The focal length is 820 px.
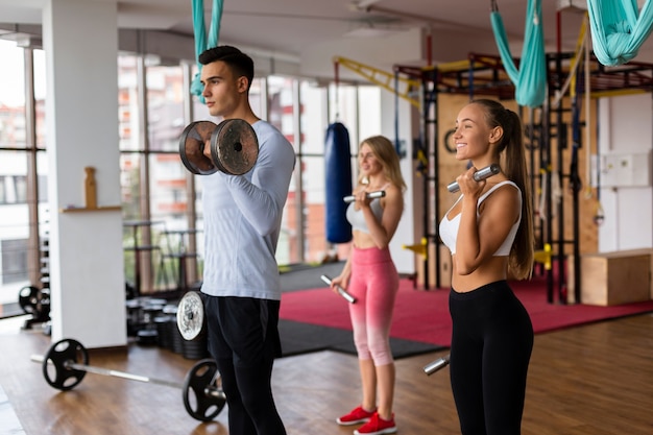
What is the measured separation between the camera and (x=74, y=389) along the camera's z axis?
192 inches

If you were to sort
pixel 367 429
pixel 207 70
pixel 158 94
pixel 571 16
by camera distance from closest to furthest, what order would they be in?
1. pixel 207 70
2. pixel 367 429
3. pixel 571 16
4. pixel 158 94

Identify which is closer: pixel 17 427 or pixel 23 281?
pixel 17 427

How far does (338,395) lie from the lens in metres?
4.55

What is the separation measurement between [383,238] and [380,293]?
0.83 feet

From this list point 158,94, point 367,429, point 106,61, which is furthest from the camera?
point 158,94

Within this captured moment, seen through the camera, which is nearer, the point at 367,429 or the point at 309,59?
the point at 367,429

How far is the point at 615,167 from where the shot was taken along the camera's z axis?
10672 mm

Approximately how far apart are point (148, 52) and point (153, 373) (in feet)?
16.4

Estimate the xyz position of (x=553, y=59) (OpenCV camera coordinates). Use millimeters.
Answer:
(1964, -1364, 7102)

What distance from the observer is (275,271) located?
2.46 meters

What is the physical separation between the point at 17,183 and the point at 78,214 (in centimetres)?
290

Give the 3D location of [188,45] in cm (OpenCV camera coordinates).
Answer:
(-162, -202, 964)

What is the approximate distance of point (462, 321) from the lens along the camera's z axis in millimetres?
2320

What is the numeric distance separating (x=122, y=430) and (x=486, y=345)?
239 cm

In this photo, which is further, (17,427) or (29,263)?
(29,263)

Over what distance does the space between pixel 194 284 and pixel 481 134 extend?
25.7 ft

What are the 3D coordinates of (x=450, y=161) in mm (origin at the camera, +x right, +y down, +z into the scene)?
(1578, -719, 10469)

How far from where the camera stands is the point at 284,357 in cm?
565

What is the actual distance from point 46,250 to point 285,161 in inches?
210

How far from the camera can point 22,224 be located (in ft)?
27.7

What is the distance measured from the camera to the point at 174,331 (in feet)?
19.3

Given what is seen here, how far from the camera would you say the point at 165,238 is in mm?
10633
